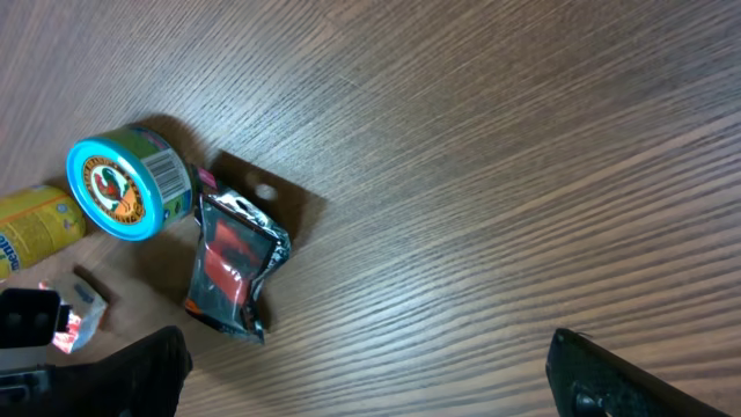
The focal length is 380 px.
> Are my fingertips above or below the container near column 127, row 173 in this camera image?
Below
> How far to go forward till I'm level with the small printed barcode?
About 0.153 meters
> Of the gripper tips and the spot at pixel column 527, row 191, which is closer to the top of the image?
The spot at pixel column 527, row 191
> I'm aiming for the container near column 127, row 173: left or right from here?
Left
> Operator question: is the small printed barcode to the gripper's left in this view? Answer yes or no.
Yes
